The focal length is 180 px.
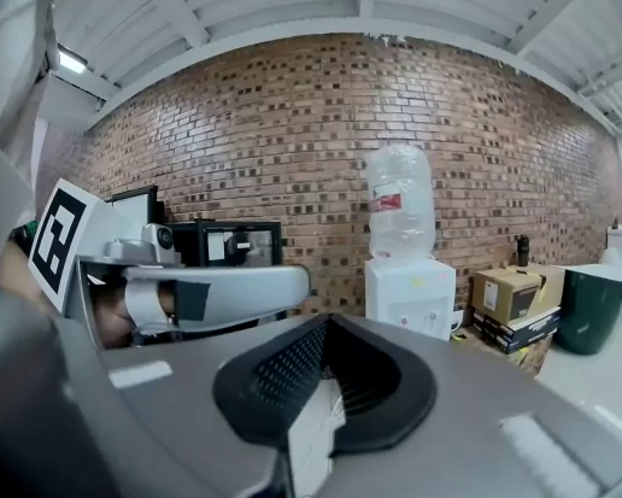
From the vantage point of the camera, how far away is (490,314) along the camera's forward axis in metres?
0.715

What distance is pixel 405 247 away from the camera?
1.929 ft

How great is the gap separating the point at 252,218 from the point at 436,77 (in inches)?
61.45

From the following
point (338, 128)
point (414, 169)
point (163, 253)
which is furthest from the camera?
point (338, 128)

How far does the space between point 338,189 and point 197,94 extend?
51.88 inches

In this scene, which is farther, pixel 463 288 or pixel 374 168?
pixel 463 288

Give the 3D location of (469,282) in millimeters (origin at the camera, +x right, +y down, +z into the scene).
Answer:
(991, 242, 908)

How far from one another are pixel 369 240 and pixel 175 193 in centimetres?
132.6

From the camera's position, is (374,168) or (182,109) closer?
(374,168)

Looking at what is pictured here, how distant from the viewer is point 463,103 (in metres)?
0.740

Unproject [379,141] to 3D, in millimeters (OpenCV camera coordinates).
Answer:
(380, -606, 878)

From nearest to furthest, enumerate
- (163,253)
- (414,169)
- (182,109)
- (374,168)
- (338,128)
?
(163,253) → (414,169) → (374,168) → (338,128) → (182,109)

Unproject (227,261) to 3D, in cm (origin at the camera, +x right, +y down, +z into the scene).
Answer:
(-35.7, 5.5, 75.4)

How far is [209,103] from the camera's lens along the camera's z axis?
0.981 m

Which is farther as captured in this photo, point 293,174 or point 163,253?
point 293,174

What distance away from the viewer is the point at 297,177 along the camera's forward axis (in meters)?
0.970

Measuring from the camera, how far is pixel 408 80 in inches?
30.73

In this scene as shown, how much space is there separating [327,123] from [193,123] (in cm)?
96.6

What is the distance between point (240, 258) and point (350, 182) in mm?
679

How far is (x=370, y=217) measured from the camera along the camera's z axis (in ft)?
2.305

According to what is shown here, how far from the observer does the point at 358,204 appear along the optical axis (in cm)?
94.3

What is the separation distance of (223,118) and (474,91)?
179.4 centimetres

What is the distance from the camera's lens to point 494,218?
32.55 inches
